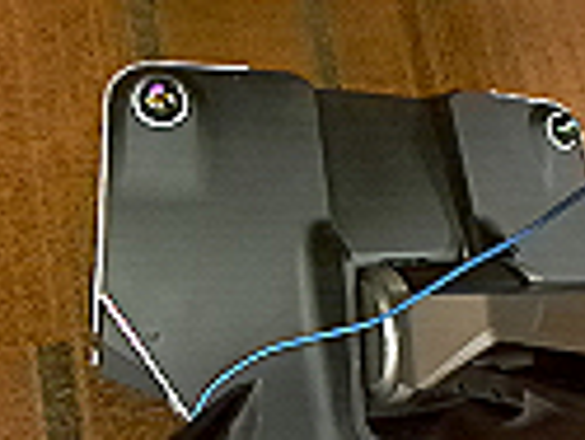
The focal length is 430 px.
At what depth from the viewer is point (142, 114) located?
0.43 metres

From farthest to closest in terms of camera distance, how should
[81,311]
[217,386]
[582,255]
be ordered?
1. [81,311]
2. [582,255]
3. [217,386]

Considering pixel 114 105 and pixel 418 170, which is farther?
pixel 418 170

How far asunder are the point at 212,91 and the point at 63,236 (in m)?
0.37

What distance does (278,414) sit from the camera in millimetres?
387

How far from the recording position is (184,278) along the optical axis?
0.41 m

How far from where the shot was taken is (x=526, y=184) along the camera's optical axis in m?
0.54

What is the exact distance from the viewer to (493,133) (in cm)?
55.1

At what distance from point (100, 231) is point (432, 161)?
0.40m

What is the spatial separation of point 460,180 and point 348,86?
1.260ft

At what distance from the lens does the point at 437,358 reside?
0.31 meters

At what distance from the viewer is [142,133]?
42.9 centimetres

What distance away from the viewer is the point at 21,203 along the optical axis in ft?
2.14

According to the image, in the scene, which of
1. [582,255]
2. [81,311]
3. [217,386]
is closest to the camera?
[217,386]

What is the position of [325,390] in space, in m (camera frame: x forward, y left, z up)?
(0.390, -0.031, -0.157)

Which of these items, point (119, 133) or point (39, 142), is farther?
point (39, 142)

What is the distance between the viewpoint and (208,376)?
391 mm

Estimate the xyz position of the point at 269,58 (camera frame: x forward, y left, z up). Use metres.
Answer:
(0.790, 0.042, 0.299)

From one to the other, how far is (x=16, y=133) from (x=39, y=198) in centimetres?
10.5

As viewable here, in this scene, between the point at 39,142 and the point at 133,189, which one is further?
the point at 39,142

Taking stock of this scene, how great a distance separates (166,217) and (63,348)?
0.37 metres

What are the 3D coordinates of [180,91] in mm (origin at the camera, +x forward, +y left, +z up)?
(440, 113, 131)

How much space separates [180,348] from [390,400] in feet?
0.63
